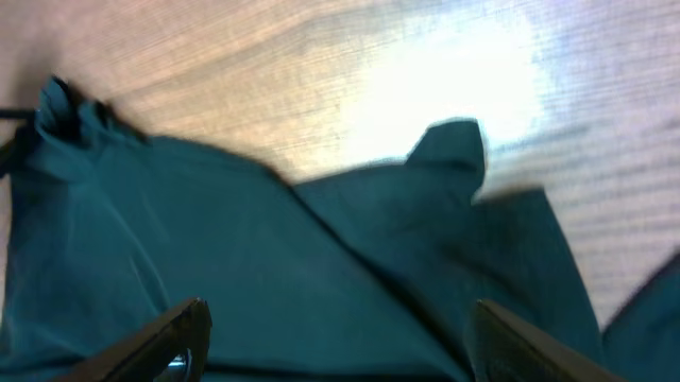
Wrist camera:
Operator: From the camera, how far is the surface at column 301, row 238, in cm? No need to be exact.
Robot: 25 cm
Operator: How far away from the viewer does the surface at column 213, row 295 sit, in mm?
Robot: 285 mm
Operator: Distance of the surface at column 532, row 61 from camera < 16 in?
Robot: yes
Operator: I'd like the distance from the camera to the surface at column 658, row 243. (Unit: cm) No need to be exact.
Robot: 17 cm
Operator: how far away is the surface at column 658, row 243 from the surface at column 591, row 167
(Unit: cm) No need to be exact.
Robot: 5 cm
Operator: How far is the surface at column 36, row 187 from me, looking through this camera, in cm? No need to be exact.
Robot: 35 cm
